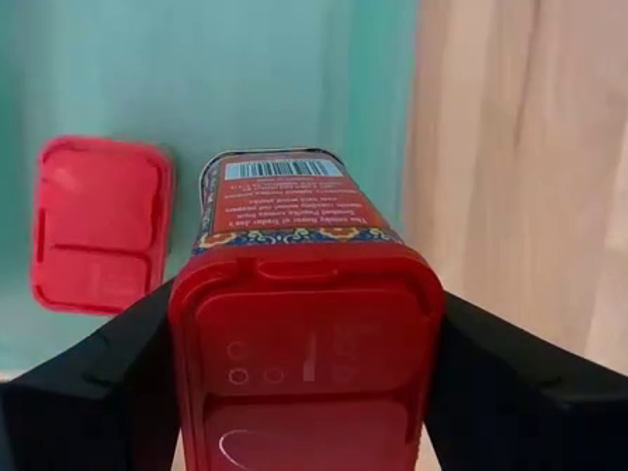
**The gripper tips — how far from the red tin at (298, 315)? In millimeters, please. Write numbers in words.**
Thirty-four millimetres

